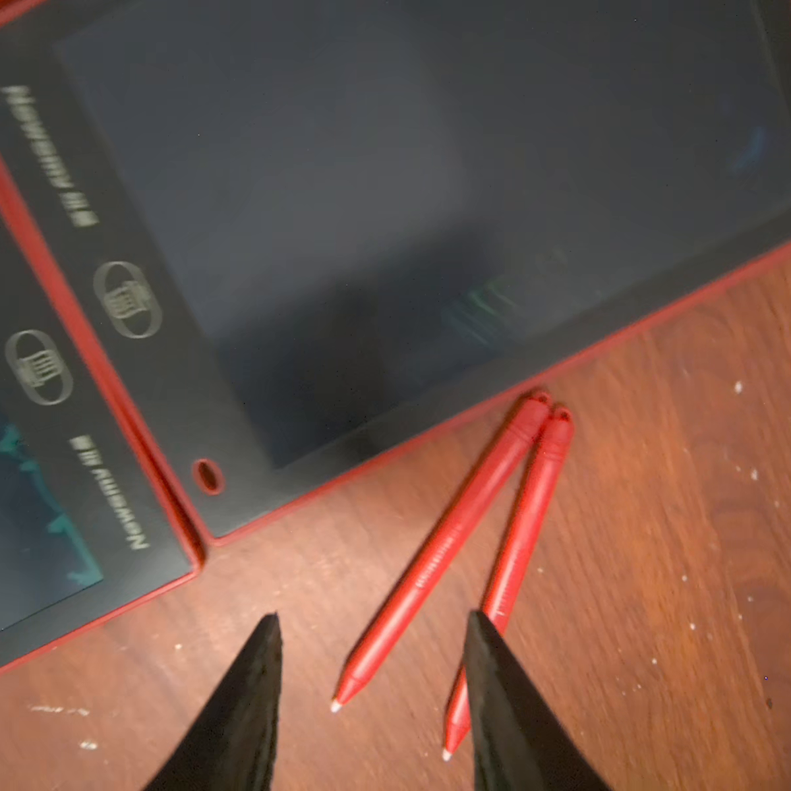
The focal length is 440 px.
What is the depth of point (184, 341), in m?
0.126
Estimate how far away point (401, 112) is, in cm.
12.1
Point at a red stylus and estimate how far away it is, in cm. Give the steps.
Location: (515, 440)
Opposite edges: (331, 705), (547, 394)
Apparent span = √((547 − 331)² + (705 − 394)²) = 379 px
Physical span ≈ 11.7 cm
Depth = focal length × physical span ÷ apparent span = 440 × 11.7 ÷ 379 = 13.6 cm
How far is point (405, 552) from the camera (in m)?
0.141
